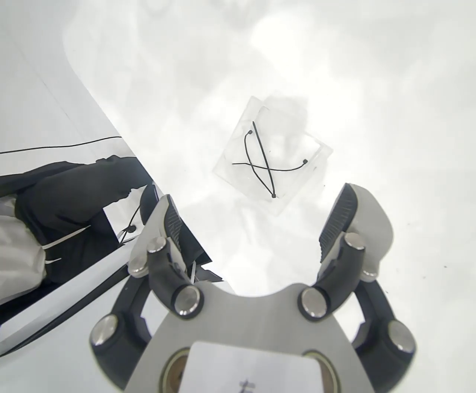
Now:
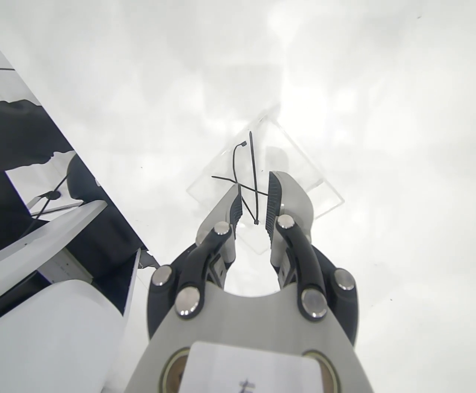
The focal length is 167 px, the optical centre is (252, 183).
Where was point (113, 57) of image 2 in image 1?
[161, 98]
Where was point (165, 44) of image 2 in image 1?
[189, 79]
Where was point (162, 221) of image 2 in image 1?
[202, 211]
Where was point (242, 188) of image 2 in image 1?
[256, 168]
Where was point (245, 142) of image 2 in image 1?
[251, 130]
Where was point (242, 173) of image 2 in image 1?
[254, 156]
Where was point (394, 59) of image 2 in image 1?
[351, 30]
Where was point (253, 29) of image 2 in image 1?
[240, 50]
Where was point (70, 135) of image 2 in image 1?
[140, 156]
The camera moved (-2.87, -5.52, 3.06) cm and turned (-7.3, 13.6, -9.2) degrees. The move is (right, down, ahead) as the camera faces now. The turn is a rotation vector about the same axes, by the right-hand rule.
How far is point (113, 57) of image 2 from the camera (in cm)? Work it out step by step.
In image 1: (161, 98)
Lens distortion: small
With the camera's turn undone = (161, 98) rotated by (7.3, -13.6, 9.2) degrees = (111, 28)
Shift in y = 28 - 57 = -29 px
Pixels from centre = 28 - 183 = -155 px
Depth = (focal length * move down - pixels from centre * move ahead) / shift = (167 * (-5.52) - (-155) * 3.06) / (-29) = (-921.84 - (-474.3)) / (-29) = -447.54 / (-29) = 15.4 cm
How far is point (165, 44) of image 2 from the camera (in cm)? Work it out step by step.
In image 1: (189, 79)
Lens distortion: small
With the camera's turn undone = (189, 79) rotated by (7.3, -13.6, 9.2) degrees = (153, 16)
Shift in y = 16 - 44 = -28 px
Pixels from centre = 16 - 183 = -167 px
Depth = (focal length * move down - pixels from centre * move ahead) / shift = (167 * (-5.52) - (-167) * 3.06) / (-28) = (-921.84 - (-511.02)) / (-28) = -410.82 / (-28) = 14.7 cm
